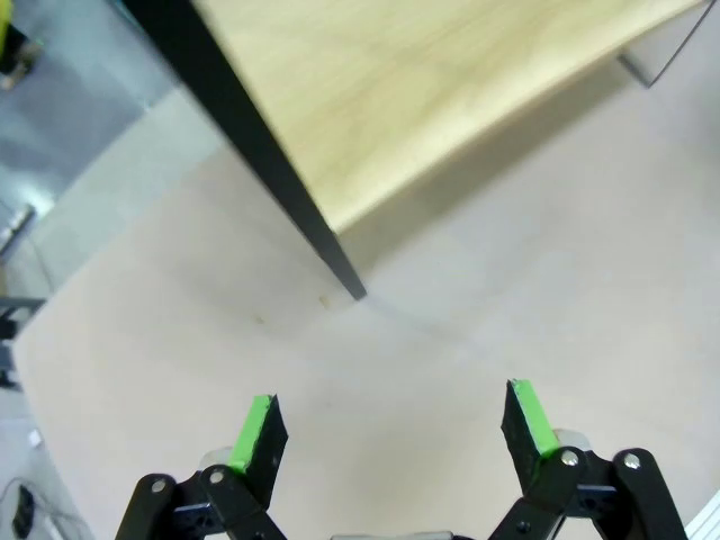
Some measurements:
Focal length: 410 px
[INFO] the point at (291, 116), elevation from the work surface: 163 mm
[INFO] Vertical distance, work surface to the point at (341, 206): 162 mm
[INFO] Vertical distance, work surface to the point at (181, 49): 283 mm
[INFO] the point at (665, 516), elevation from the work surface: 255 mm
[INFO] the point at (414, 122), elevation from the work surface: 163 mm
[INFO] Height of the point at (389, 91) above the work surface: 164 mm
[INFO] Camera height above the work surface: 331 mm
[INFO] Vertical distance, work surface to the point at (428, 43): 164 mm
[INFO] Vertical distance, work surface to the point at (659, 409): 0 mm
